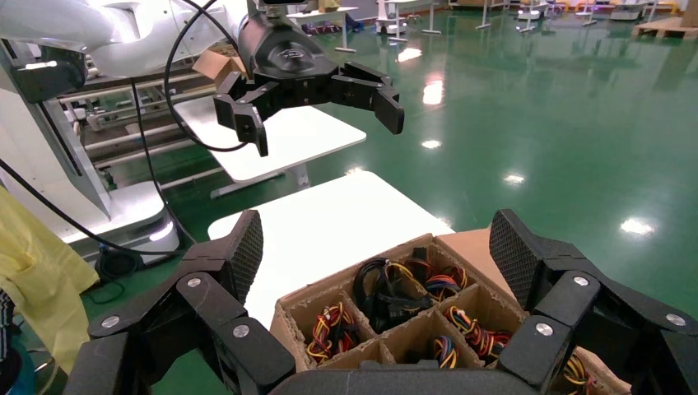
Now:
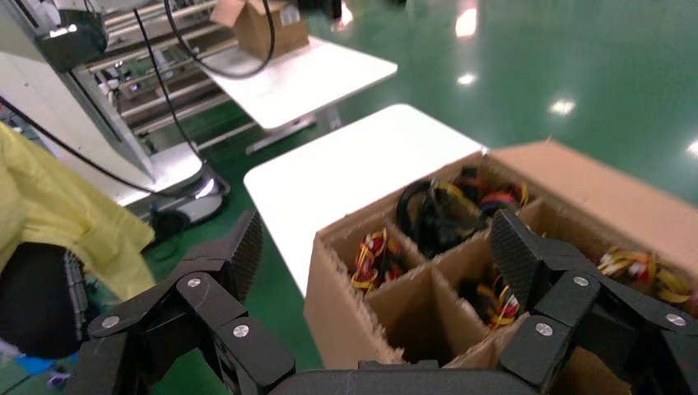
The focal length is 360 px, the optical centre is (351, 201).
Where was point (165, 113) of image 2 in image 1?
[132, 149]
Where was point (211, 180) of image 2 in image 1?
[170, 222]
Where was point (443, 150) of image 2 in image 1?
[401, 219]
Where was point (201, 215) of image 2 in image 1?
[155, 257]
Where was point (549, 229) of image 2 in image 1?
[484, 310]
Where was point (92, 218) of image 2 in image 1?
[33, 254]
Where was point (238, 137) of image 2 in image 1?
[203, 179]
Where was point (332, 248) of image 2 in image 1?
[291, 317]
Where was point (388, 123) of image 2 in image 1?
[353, 188]
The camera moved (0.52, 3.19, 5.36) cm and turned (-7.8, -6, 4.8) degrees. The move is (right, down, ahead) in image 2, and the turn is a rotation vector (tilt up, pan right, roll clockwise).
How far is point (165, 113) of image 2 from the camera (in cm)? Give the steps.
Same point in image 1: (132, 149)
Lens distortion: small
Corrected for the turn = (132, 149) rotated by (7.8, 6, -4.8) degrees = (171, 119)
Disparity in x = 171 − 165 = 6 px, too small to triangulate
Depth by eye ≈ 221.3 cm
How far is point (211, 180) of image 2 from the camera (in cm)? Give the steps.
Same point in image 1: (170, 222)
Lens distortion: small
Corrected for the turn = (170, 222) rotated by (7.8, 6, -4.8) degrees = (215, 186)
Disparity in y = 186 − 180 = 6 px, too small to triangulate
Depth by eye ≈ 194.7 cm
